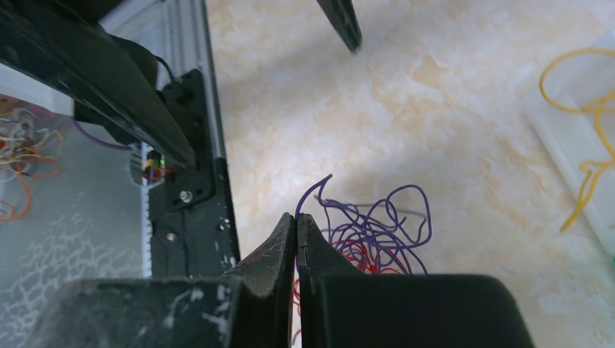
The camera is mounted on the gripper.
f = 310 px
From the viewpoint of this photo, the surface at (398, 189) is 0.28m away.
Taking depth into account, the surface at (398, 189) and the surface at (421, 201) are 0.02m apart.
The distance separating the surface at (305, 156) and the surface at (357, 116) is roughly 0.07m.
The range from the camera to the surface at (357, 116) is 0.32m.
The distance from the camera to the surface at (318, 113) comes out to 0.35m.
